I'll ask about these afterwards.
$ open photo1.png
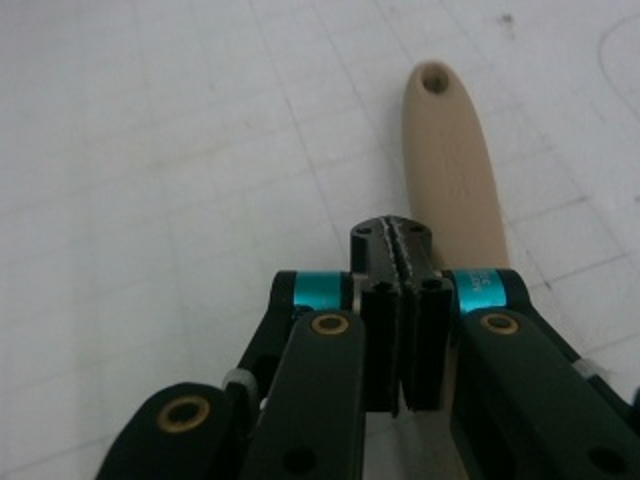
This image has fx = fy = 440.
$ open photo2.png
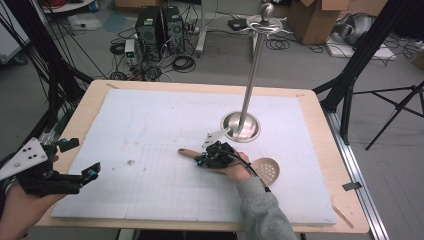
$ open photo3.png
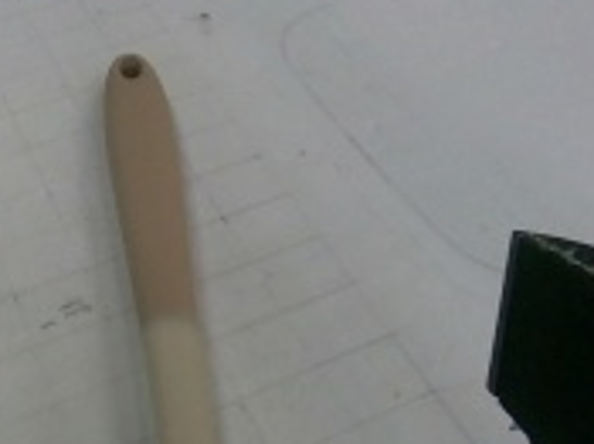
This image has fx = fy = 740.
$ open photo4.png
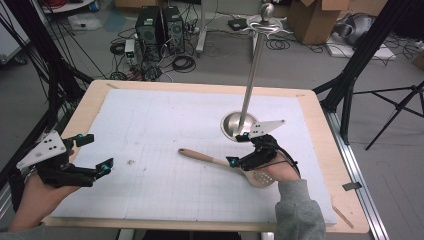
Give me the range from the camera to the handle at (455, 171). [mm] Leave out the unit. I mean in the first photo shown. 99
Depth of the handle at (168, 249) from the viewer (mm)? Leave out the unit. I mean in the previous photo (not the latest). 219
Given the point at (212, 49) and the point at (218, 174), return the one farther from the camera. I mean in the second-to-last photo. point at (212, 49)
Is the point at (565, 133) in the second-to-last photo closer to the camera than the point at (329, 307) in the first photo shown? no
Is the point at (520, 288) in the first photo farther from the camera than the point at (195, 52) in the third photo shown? no
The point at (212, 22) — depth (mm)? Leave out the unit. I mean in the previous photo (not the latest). 303
